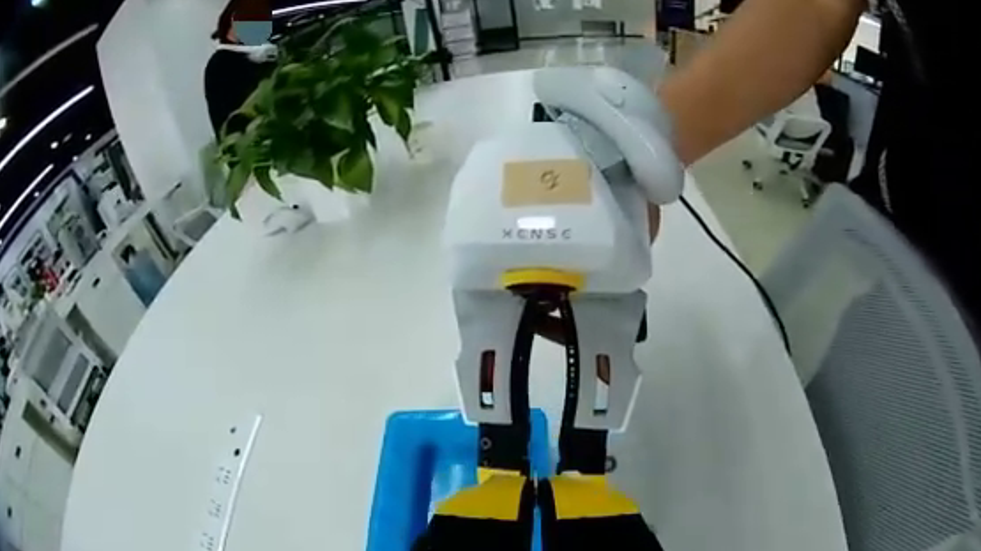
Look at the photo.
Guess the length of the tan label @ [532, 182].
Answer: ~24 millimeters
